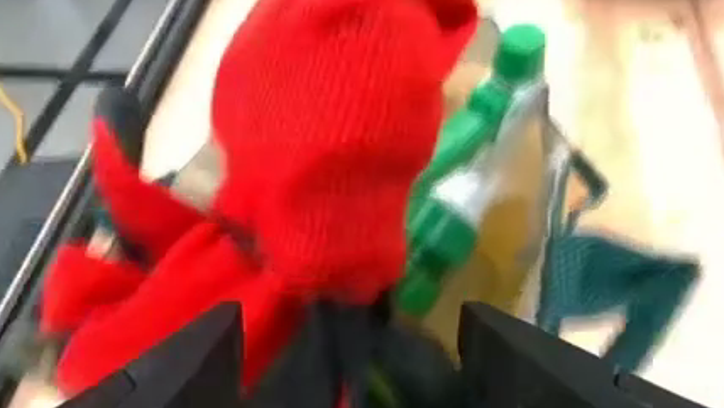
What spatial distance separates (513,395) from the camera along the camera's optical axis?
8.5cm

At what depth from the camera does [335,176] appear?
109mm

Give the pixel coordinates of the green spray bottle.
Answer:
(476,168)

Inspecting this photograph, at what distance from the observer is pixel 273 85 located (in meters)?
0.115

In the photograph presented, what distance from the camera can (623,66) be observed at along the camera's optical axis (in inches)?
15.88

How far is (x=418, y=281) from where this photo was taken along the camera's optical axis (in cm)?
15.2

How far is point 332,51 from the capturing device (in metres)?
0.111

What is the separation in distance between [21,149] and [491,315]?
185.9cm

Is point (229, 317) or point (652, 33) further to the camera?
point (652, 33)

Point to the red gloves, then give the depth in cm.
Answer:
[335,148], 10.6 cm

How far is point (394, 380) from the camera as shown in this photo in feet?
0.417

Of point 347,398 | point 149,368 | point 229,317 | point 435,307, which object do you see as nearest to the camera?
point 149,368

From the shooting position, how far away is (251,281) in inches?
4.63

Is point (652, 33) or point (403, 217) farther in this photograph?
point (652, 33)

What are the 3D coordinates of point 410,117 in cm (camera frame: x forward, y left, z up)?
(11.1, -0.9, 1.7)

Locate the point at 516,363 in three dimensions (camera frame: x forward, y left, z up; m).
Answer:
(0.084, -0.023, -0.024)

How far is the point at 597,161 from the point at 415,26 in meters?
0.276

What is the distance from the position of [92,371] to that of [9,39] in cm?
232.2
